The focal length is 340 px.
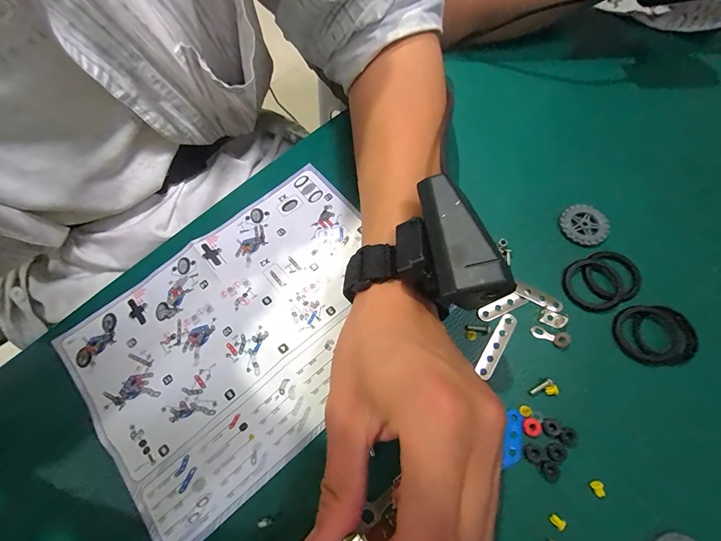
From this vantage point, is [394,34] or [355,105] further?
[355,105]

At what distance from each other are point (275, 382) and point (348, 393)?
0.271 ft

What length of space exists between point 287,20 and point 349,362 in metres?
0.257

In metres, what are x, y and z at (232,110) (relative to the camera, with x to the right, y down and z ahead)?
(-0.118, -0.148, 0.319)

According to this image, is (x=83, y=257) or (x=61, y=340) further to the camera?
(x=83, y=257)

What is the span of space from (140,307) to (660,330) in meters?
0.362

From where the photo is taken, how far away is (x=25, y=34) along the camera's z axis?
0.183 meters

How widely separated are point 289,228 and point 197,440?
0.158 meters

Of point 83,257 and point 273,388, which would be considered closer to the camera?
point 273,388

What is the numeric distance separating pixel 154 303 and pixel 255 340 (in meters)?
0.085

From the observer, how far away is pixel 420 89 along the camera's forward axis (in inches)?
9.44

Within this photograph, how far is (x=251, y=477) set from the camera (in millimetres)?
207

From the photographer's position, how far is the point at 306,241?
0.875 ft

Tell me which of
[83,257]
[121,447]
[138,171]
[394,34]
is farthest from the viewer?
[83,257]

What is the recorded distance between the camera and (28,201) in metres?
0.253

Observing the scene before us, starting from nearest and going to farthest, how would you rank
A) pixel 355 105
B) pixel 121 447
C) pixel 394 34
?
pixel 121 447, pixel 394 34, pixel 355 105

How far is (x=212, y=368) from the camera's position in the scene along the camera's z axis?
229 mm

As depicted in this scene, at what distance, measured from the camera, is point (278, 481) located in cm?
20.4

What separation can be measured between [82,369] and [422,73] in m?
0.314

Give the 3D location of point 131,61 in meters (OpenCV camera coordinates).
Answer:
(-0.151, -0.137, 0.225)

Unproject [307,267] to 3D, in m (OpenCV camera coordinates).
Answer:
(-0.039, -0.002, 0.257)

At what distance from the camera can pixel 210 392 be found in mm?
225

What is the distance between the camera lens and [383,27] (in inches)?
9.40
